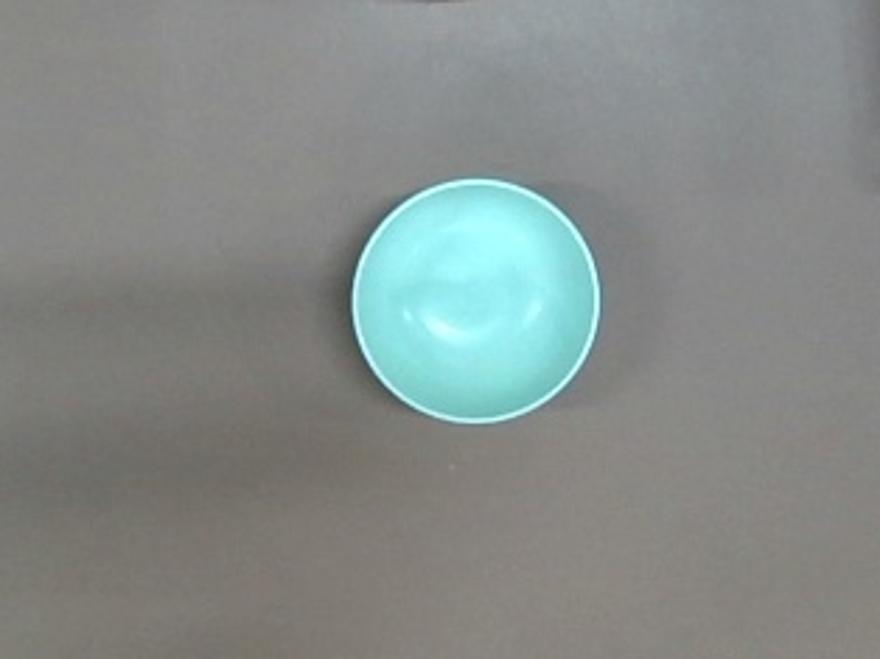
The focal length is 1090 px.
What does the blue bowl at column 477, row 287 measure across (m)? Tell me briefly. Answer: The estimated width of the blue bowl at column 477, row 287 is 0.141 meters.
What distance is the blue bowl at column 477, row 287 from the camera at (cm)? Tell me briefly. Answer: The distance from the camera to the blue bowl at column 477, row 287 is 64.4 centimeters.
